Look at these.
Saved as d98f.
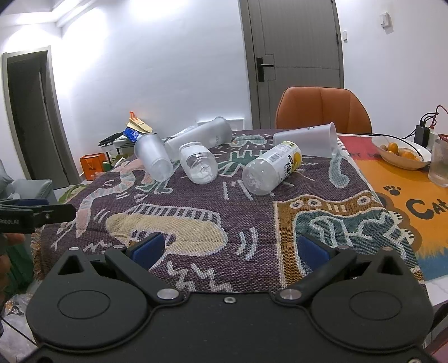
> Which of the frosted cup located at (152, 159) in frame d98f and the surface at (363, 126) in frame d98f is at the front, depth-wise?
the frosted cup located at (152, 159) in frame d98f
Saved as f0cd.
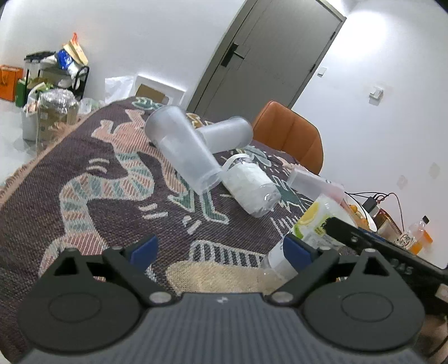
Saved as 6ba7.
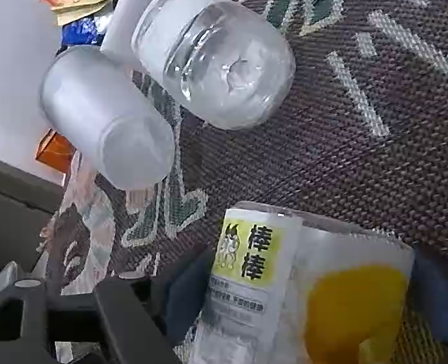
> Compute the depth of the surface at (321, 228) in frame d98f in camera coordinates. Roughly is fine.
26 cm
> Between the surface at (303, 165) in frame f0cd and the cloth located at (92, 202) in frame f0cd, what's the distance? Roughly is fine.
102 cm
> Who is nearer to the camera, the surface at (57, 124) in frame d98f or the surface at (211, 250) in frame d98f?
the surface at (211, 250) in frame d98f
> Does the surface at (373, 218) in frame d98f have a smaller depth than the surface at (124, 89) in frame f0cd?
yes
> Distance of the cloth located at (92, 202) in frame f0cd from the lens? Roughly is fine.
21 cm
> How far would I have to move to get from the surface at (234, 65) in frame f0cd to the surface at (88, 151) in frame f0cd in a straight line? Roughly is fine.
164 cm
